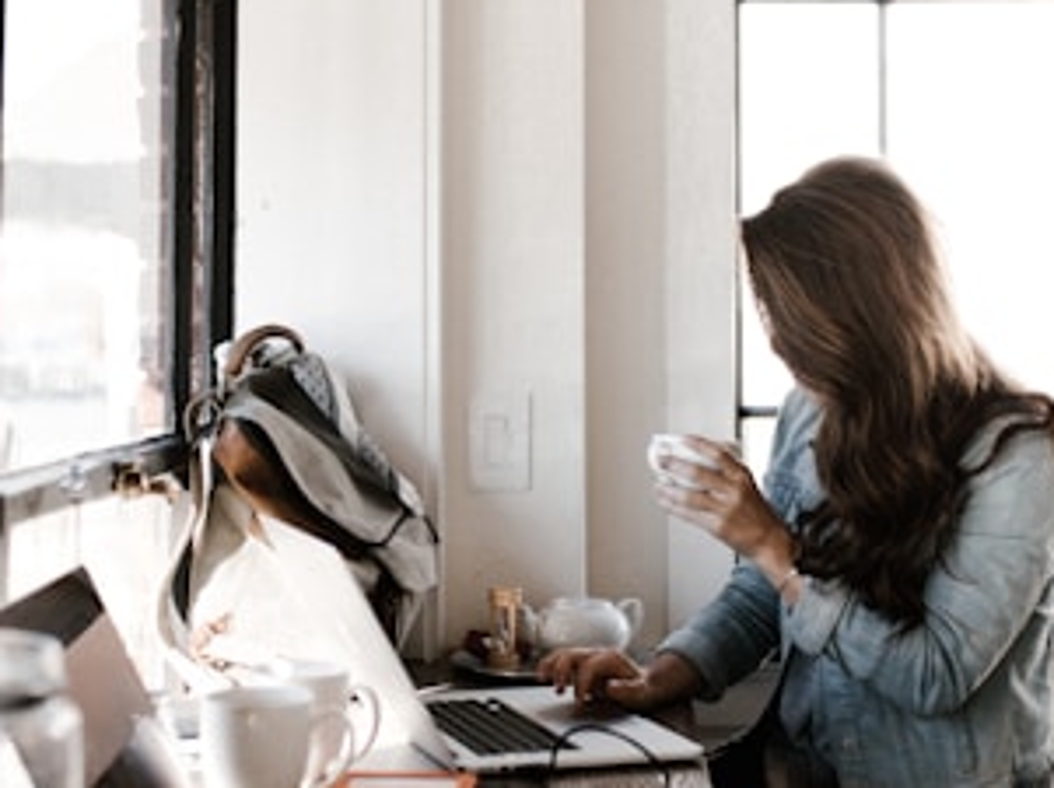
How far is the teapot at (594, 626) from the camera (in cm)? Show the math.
Opposite edges: (533, 618), (641, 619)
Real span ≈ 13.0 cm
Span in pixels = √((641 - 533)² + (619 - 618)²) = 108 px
Focal length ≈ 1790 px
Distance = focal length × real span / span in pixels = 1790 × 13.0 / 108 = 215.5 cm
